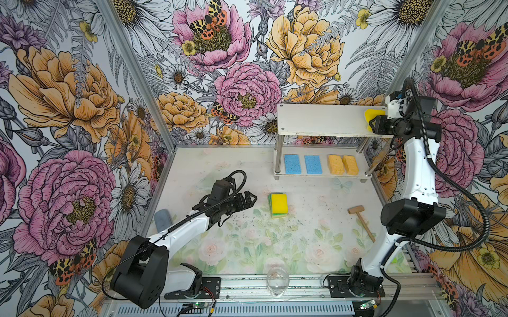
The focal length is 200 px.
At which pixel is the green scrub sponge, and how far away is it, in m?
(278, 202), 0.918 m
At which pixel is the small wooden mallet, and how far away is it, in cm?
(356, 209), 94.6 cm
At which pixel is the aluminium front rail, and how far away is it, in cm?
(299, 286), 76.5 cm
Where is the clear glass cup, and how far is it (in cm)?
(277, 278), 78.3 cm
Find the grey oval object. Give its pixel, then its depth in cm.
(162, 220), 89.2 cm
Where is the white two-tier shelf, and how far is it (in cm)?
(315, 141), 128.6 cm
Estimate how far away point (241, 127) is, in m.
1.183
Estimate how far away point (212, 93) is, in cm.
102.0
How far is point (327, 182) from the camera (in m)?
1.075
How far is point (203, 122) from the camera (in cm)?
115.7
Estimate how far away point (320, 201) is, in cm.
100.3
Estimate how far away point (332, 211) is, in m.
0.967
